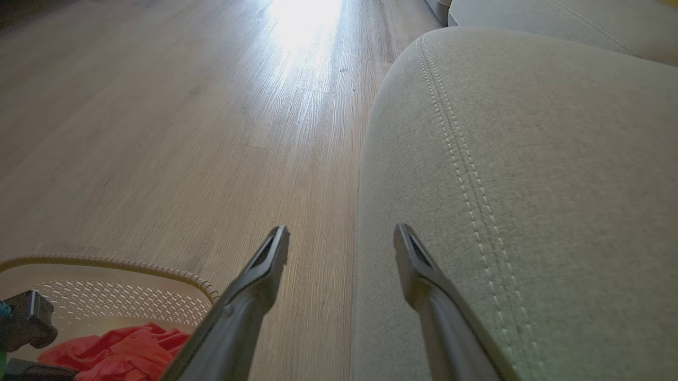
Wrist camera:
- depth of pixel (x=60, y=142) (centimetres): 60
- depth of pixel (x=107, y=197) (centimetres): 51
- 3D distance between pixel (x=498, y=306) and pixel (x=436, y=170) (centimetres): 10
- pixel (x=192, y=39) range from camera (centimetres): 101
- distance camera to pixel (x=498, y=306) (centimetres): 12
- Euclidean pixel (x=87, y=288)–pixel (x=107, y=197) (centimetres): 28
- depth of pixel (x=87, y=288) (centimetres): 31
